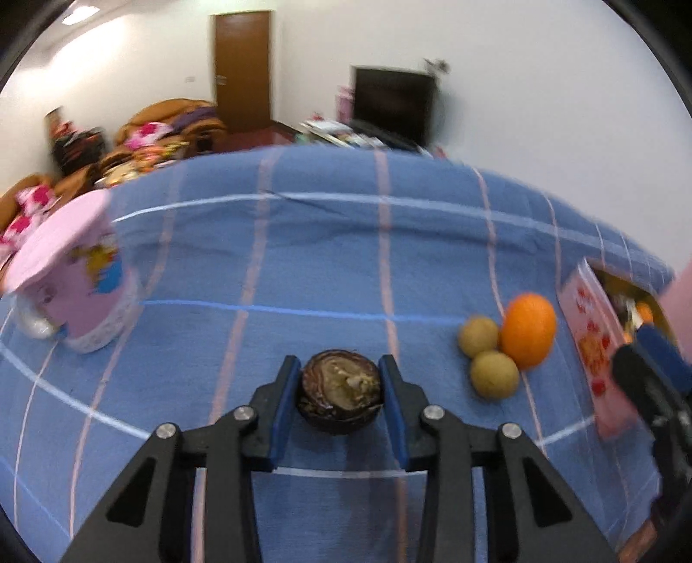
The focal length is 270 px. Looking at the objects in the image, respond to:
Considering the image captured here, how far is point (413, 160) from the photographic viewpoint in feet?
0.672

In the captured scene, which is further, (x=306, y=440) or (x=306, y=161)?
(x=306, y=161)

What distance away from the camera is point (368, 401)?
97 mm

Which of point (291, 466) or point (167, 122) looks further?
point (167, 122)

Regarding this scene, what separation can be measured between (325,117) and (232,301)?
2.749 metres

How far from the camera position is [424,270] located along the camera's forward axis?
0.190 m

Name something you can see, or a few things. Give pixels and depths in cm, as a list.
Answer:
- blue cloth (325,243): 19.4 cm
- dark mangosteen (341,391): 9.7 cm
- orange (530,330): 12.3 cm

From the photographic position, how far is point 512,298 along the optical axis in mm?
186

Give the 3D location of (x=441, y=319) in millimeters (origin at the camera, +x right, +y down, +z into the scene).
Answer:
(71, 16, 172)

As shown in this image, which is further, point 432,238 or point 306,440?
point 432,238

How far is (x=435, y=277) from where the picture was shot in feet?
0.619

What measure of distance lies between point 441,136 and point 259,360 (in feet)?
5.122

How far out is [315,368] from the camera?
0.349 ft

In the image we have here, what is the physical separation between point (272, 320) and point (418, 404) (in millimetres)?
107

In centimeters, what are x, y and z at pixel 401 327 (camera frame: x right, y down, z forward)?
(4.1, 2.0, 16.6)

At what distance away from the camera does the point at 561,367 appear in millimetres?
145

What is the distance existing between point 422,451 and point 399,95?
1.656 m

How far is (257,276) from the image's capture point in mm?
182
